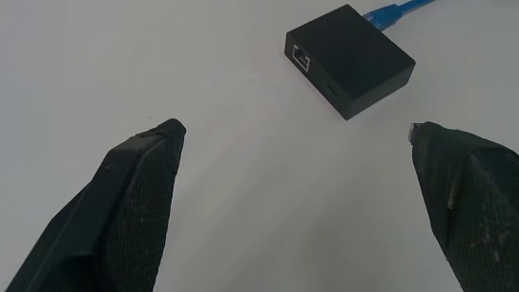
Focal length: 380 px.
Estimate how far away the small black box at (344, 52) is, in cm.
21.4
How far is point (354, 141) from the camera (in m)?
0.19
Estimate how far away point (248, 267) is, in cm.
14.4
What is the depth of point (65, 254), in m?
0.06
